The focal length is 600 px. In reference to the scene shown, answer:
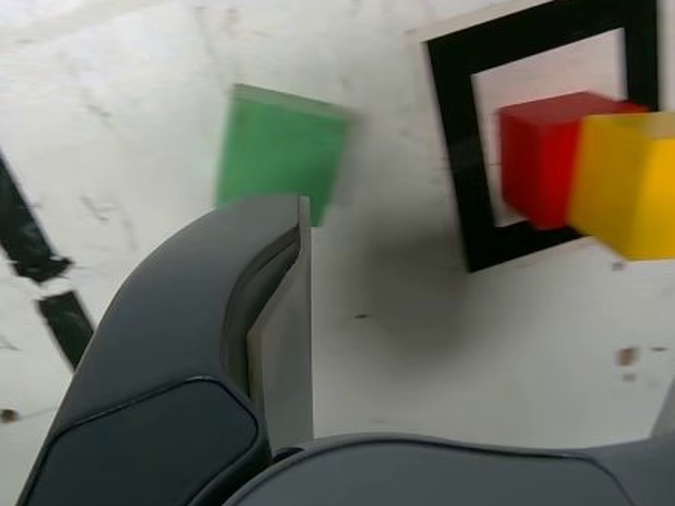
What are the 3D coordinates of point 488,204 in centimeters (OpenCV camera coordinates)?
(6.8, -2.2, 28.0)

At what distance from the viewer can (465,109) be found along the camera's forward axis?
0.26m

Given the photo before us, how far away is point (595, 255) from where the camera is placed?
30.2cm

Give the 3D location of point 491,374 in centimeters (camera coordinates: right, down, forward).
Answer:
(8.1, 6.4, 31.9)

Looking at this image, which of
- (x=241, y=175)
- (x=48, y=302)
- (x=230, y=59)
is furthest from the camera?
(x=48, y=302)

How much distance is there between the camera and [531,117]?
241mm

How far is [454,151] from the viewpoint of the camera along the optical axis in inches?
10.53

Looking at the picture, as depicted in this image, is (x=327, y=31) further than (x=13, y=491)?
No

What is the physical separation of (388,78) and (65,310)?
6.84 inches

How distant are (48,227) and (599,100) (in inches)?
9.12

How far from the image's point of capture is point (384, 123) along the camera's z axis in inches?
10.12

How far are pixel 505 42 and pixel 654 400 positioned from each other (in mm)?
222

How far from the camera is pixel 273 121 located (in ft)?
0.69

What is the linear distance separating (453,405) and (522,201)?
123 mm

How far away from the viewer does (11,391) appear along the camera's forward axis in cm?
27.0

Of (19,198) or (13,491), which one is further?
(13,491)

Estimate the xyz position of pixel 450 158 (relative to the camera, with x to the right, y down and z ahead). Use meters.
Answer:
(0.049, -0.041, 0.268)

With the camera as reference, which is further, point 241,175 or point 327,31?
point 327,31

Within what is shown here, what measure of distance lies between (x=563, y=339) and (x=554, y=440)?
6.8cm

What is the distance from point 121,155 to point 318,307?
0.11 metres

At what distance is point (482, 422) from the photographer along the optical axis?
13.02 inches

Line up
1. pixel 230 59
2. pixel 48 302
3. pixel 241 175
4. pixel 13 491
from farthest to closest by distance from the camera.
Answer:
pixel 13 491 → pixel 48 302 → pixel 230 59 → pixel 241 175

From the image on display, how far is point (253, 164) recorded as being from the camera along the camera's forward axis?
0.697 ft
